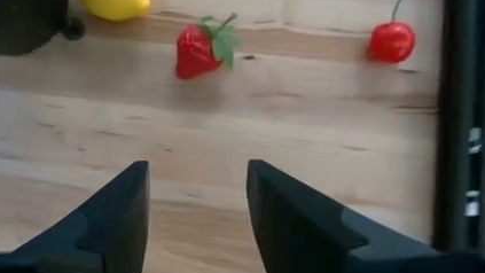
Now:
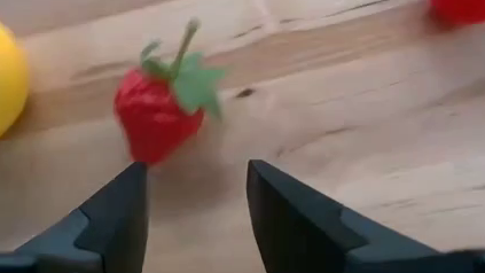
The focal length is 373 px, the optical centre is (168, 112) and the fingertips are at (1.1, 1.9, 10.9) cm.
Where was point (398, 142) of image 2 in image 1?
[319, 112]
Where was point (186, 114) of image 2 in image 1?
[213, 59]
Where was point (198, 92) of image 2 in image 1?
[224, 50]
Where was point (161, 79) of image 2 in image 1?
[207, 36]
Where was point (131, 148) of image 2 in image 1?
[177, 67]
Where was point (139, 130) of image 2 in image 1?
[186, 59]
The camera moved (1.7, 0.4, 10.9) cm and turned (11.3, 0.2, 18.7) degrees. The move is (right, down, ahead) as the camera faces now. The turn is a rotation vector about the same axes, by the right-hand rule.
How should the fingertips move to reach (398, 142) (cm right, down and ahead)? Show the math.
Match in image 1: (319, 112)
Lens distortion: small
Corrected for the turn = (319, 112) rotated by (-11.3, -0.2, -18.7) degrees = (322, 136)
Parallax in x = 322 - 398 = -76 px
Pixels from centre = 322 - 168 = 154 px
Depth = (focal length · move right - pixels from centre · move ahead) / parallax = (373 · 1.7 - 154 · 10.9) / (-76) = (634.1 - 1678.6) / (-76) = -1044.5 / (-76) = 13.7 cm
Right of the camera = (x - centre x) · depth / focal length = (398 - 168) · 13.7 / 373 = 8.4 cm
Down from the camera = (y - centre y) · depth / focal length = (142 - 112) · 13.7 / 373 = 1.1 cm
From the fingertips = (right, down, depth) - fingertips = (8.4, 1.1, 13.7) - (1.1, 1.9, 10.9) = (7.3, -0.8, 2.8) cm
Between the fingers? no
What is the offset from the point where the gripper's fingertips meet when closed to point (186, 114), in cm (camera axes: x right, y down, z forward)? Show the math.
Match in image 1: (213, 59)
Lens distortion: small
Corrected for the turn = (213, 59) rotated by (-11.3, -0.2, -18.7) degrees = (204, 120)
Parallax in x = 204 - 186 = 18 px
Pixels from centre = 204 - 168 = 36 px
Depth = (focal length · move right - pixels from centre · move ahead) / parallax = (373 · 1.7 - 36 · 10.9) / 18 = (634.1 - 392.4) / 18 = 241.7 / 18 = 13.4 cm
Right of the camera = (x - centre x) · depth / focal length = (186 - 168) · 13.4 / 373 = 0.6 cm
Down from the camera = (y - centre y) · depth / focal length = (114 - 112) · 13.4 / 373 = 0.1 cm
From the fingertips = (right, down, depth) - fingertips = (0.6, 0.1, 13.4) - (1.1, 1.9, 10.9) = (-0.5, -1.8, 2.5) cm
Between the fingers? no
